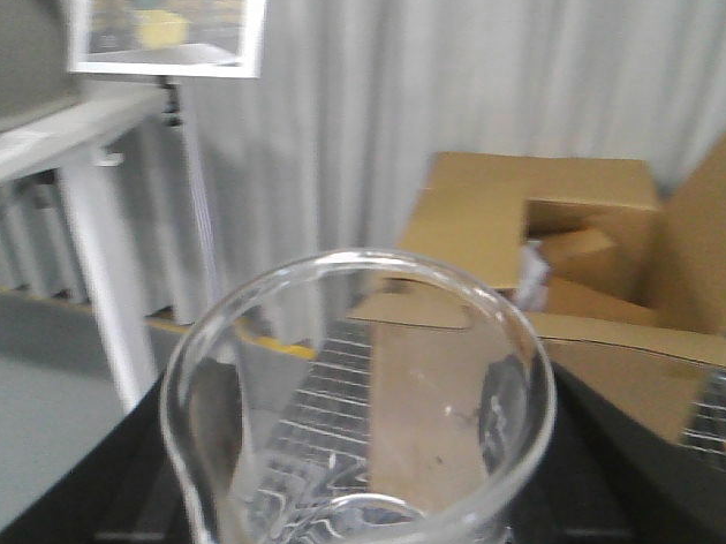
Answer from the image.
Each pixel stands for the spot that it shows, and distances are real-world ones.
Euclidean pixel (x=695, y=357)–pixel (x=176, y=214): 1.37 metres.
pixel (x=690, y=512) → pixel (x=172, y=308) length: 1.94 metres.
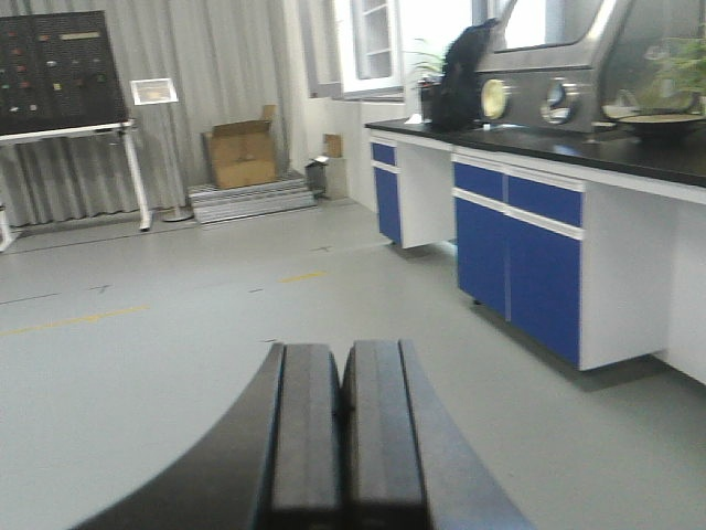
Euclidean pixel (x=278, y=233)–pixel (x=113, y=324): 1.50 metres.
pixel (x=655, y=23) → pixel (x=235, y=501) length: 1.98 metres.
